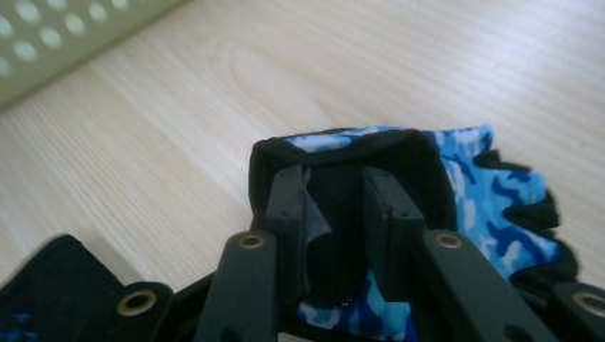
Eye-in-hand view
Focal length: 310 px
Range to the blue camouflage glove at (484,185), in centimetres?
Answer: The blue camouflage glove at (484,185) is at a depth of 10.4 cm.
What's the range from the camera to pixel (293,234), in centimetres?
Answer: The range from the camera to pixel (293,234) is 7.0 cm.
how much behind pixel (191,304) is pixel (189,136)
Measure in centimetres.
Answer: Depth-wise, pixel (189,136) exceeds pixel (191,304) by 10.3 cm.
How far is the blue camouflage glove at (484,185) away from pixel (451,23), in centimetres?
Answer: The distance separating the blue camouflage glove at (484,185) and pixel (451,23) is roughly 13.9 cm.
